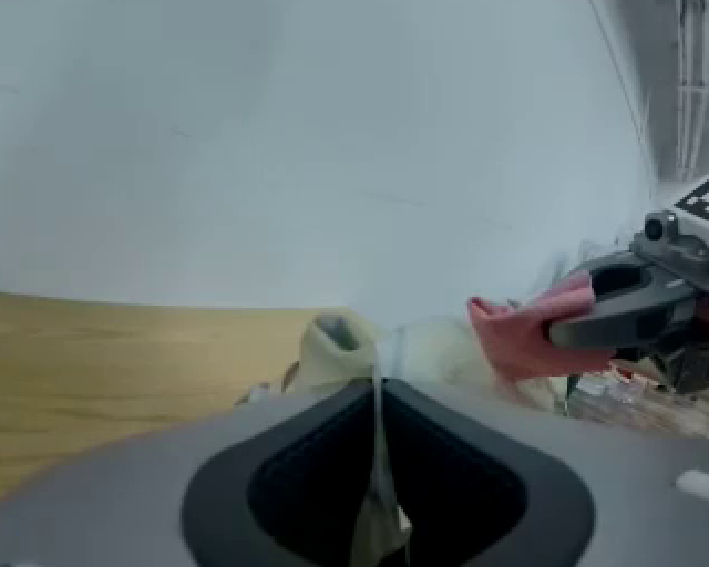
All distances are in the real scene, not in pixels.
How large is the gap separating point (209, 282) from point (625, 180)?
9.102 ft

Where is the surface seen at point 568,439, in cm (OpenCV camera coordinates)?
(4.8, 3.8, 6.8)

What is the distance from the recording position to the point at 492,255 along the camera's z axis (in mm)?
1003

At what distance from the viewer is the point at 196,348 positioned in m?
0.415

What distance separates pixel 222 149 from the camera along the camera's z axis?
0.434 metres

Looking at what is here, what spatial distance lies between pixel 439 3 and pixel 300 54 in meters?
0.377

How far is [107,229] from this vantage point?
1.256 ft

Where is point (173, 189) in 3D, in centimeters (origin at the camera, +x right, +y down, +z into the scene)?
(-25.0, -12.1, 41.6)

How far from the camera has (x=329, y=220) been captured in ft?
1.934

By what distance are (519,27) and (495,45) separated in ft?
0.537

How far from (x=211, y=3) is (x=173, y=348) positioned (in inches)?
18.11

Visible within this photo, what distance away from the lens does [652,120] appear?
2293mm

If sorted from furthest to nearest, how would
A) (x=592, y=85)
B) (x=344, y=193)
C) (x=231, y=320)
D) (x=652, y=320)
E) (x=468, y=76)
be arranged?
(x=592, y=85) → (x=468, y=76) → (x=344, y=193) → (x=231, y=320) → (x=652, y=320)

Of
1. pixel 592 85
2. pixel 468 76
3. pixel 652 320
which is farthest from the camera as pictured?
pixel 592 85

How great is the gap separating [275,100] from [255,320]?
347 millimetres

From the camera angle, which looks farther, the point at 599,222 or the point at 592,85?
the point at 599,222

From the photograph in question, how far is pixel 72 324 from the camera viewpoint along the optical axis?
0.353m

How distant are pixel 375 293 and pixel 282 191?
0.318 meters

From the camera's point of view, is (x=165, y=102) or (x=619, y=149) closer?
(x=165, y=102)

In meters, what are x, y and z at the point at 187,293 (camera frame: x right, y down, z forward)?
(-0.253, 0.021, 0.487)

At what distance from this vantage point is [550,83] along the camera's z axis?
915mm

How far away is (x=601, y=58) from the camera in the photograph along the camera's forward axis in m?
1.165

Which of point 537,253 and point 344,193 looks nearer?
point 344,193
